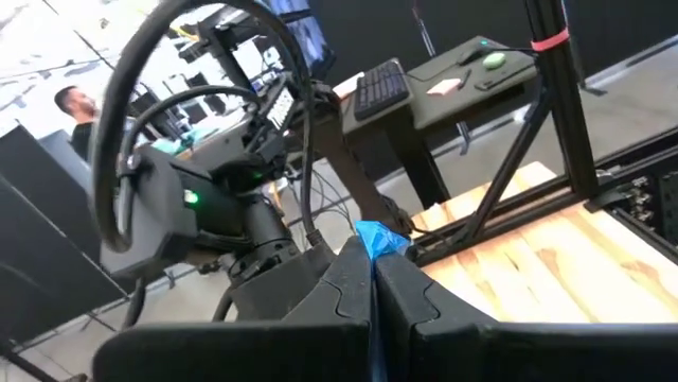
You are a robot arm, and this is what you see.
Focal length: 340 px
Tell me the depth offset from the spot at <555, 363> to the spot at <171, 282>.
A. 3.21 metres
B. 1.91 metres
A.
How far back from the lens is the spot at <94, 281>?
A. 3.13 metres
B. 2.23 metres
A.
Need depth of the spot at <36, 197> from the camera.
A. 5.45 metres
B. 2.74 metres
B.
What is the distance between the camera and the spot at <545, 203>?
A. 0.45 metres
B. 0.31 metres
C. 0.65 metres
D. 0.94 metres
C.
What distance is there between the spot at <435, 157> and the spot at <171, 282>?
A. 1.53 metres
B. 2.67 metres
B.
